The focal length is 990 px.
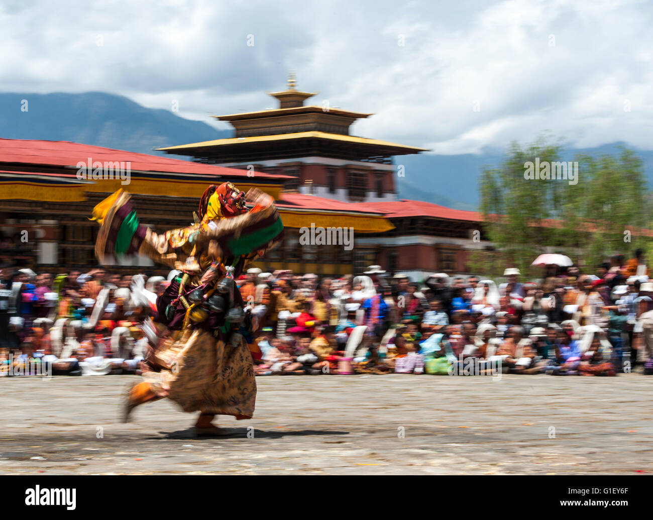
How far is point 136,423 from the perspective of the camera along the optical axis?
795cm

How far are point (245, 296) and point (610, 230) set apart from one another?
120ft

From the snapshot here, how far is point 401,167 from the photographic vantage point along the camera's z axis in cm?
3659

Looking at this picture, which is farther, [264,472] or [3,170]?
[3,170]

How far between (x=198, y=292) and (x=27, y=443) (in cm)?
154

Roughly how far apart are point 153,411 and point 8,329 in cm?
530

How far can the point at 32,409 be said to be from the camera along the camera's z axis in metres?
9.10

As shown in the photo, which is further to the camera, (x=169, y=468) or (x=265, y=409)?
(x=265, y=409)

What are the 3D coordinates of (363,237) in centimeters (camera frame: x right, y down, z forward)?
(138, -83, 3703)

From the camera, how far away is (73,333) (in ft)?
45.6

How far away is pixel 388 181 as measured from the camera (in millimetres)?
49312

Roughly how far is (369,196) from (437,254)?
9.64 m

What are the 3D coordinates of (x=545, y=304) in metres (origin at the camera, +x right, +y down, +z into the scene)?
(3.12, 0.64, 14.12)

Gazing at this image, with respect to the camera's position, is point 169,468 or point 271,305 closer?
point 169,468

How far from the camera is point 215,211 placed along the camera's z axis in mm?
7258

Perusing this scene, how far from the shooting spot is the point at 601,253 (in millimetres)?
45656

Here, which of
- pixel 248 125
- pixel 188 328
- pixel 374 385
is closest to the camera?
pixel 188 328

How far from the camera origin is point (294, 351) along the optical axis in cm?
1446

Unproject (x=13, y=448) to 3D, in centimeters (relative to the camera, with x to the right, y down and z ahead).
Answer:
(-198, 120, 629)

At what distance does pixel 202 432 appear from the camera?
724 cm

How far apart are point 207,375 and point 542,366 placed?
8082mm

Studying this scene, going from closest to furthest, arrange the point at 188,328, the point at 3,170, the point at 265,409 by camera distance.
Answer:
the point at 188,328, the point at 265,409, the point at 3,170

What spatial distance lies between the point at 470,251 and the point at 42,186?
24.9 meters
